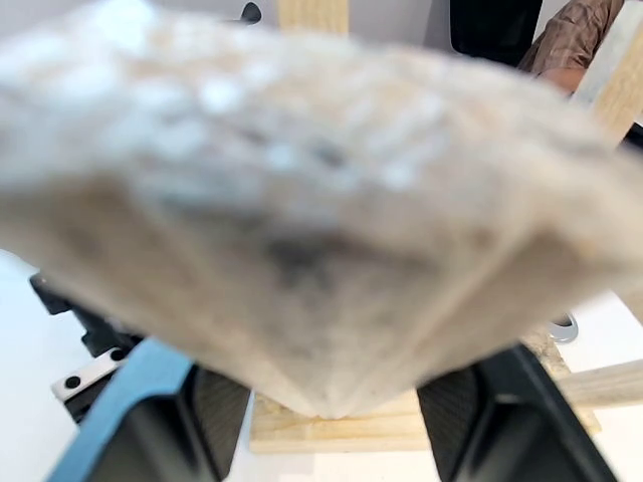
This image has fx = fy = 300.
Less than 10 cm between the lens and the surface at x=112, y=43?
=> Yes
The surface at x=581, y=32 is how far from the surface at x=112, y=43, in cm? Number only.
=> 112.4
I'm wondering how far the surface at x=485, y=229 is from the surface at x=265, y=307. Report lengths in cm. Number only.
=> 3.4
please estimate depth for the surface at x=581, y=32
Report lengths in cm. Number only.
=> 75.9
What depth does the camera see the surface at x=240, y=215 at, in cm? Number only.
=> 4.0
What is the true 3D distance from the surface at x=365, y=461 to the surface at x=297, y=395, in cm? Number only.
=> 18.3
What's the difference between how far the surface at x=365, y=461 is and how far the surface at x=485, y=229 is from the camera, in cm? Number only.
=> 16.9
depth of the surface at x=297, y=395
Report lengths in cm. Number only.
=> 7.0
